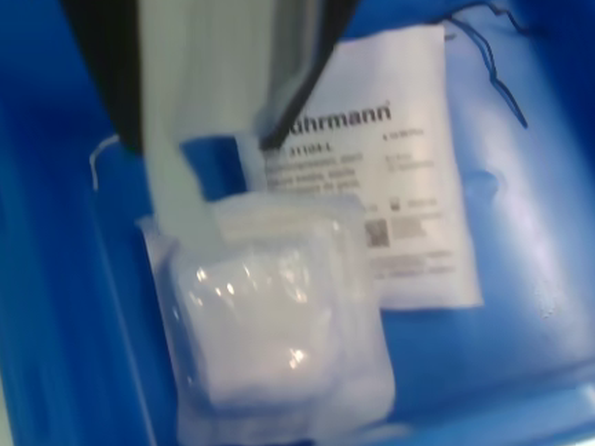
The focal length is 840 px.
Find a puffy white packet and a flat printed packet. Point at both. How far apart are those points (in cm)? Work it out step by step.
Puffy white packet: at (269, 336), depth ≈ 24.3 cm
Flat printed packet: at (400, 171), depth ≈ 26.0 cm
Difference in the image plane ≈ 6.4 cm
Depth difference = 26.0 − 24.3 = 1.7 cm
Total distance = √(difference in the image plane² + depth difference²) = √(6.4² + 1.7²) = 6.6 cm
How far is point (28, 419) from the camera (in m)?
0.23
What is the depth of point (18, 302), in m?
0.24
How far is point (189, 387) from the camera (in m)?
0.26
